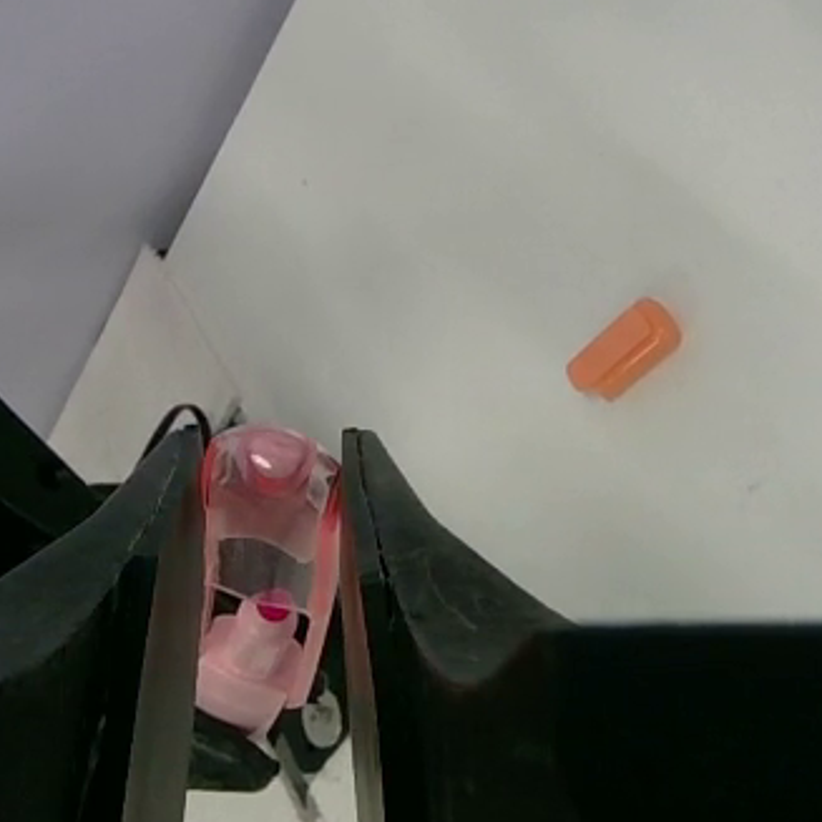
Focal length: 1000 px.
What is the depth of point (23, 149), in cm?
66.3
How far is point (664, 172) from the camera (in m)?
0.402
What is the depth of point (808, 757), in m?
0.031
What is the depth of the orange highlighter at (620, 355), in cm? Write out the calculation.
True span ≈ 4.6 cm
Edge pixels: (581, 390), (670, 313)
Span in pixels = sqrt((670 - 581)^2 + (390 - 313)^2) = 118 px
Depth = focal length * true span / span in pixels = 1000 * 4.6 / 118 = 39.0 cm
